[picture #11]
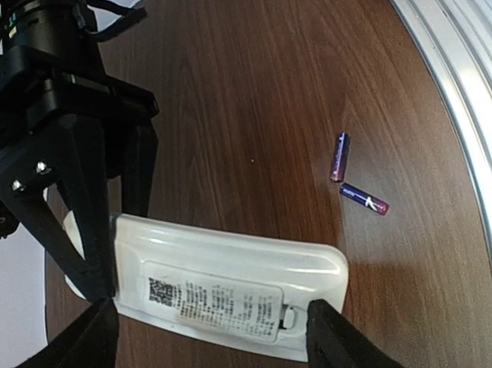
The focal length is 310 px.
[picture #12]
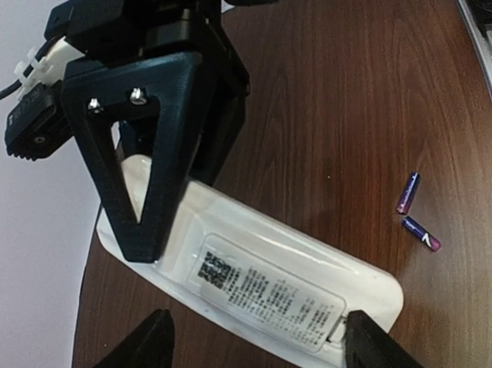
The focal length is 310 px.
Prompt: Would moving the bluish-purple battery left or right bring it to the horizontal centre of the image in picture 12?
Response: left

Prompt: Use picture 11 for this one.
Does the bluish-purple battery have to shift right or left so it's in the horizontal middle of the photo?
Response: left

